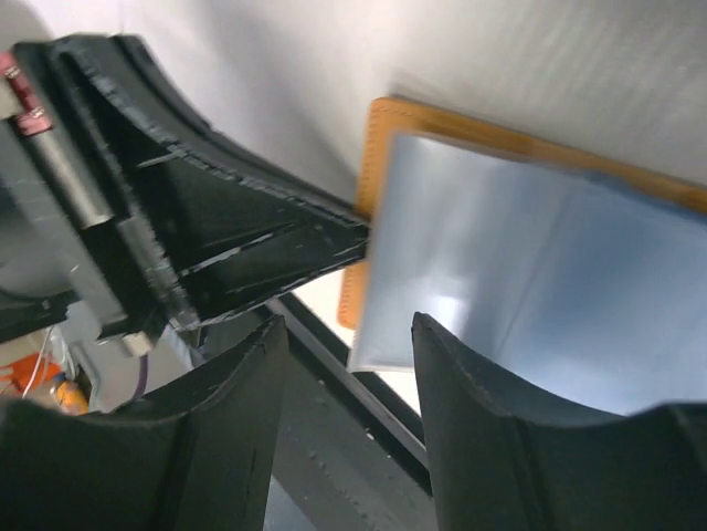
1. Which way should the end effector shift to line up with the orange wallet, left or right?
right
2. How far ahead, along the approach direction, is the orange wallet from the gripper fingers? I need it in cm. Digits only.
6.3
